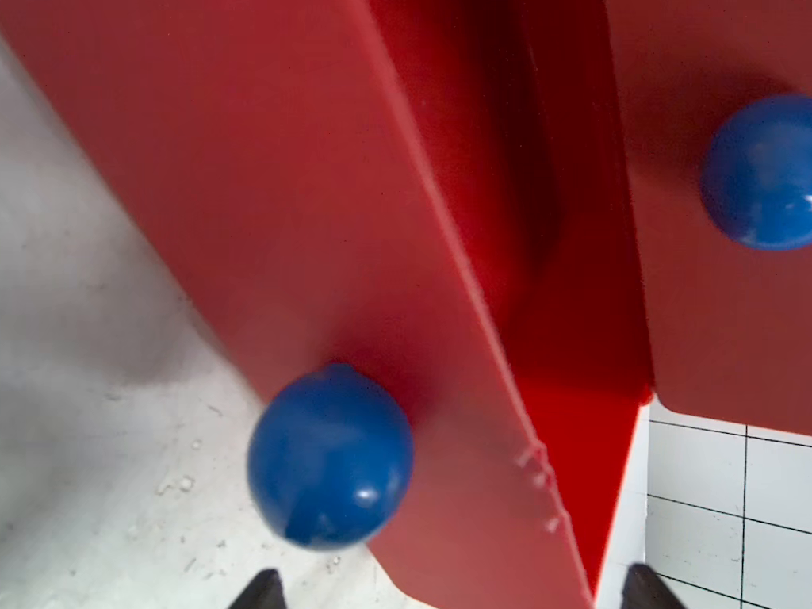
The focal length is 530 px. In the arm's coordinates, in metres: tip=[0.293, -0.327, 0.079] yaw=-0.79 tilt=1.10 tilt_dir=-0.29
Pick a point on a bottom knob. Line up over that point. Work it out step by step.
Bottom knob: at (331, 458)
Going straight down, the gripper lands at: (207, 509)
Gap right in the image: about -0.012 m, after correcting for the viewing angle (in raw pixels, the point is right of the landing spot)
Gap up in the image: about 0.023 m
Image right, in the arm's axes = (cos(yaw), sin(yaw)) = (cos(-0.79), sin(-0.79)) = (0.704, -0.710)
Image up, in the arm's axes = (-sin(yaw), cos(yaw)) = (0.710, 0.704)
Move = gap right * image right + gap up * image up = -0.012 * (0.704, -0.710) + 0.023 * (0.710, 0.704) = (0.008, 0.025) m
New position = tip + move = (0.293, -0.327) + (0.008, 0.025) = (0.301, -0.302) m
Distance to move = sqrt(0.008^2 + 0.025^2) = 0.026 m
Lined up to begin with (within 0.02 m)? 0.026 >= 0.02, so no
